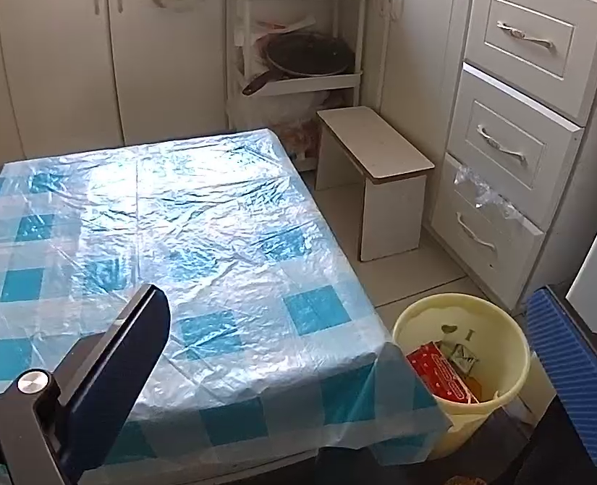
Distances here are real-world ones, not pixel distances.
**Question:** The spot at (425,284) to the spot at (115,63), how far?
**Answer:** about 109.7 cm

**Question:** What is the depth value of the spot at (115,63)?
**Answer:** about 120.7 cm

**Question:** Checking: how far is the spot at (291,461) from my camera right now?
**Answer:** about 73.3 cm

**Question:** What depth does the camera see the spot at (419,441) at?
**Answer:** about 50.1 cm

